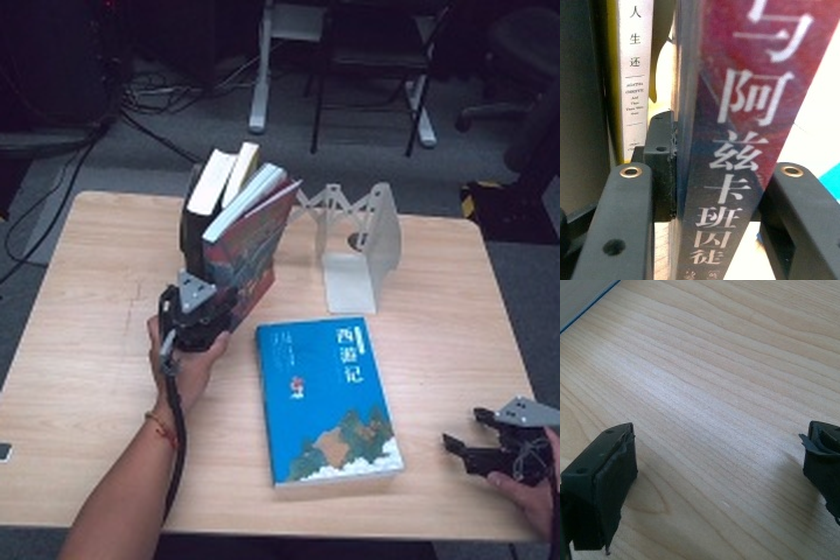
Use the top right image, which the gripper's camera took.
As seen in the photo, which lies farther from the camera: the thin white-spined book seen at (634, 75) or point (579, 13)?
the thin white-spined book seen at (634, 75)
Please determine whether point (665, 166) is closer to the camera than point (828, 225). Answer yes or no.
no
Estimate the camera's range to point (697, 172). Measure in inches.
2.5 inches
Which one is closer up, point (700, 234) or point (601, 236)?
point (601, 236)
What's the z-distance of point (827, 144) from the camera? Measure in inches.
9.9 inches
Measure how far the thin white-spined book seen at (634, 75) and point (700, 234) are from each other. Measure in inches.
2.9 inches
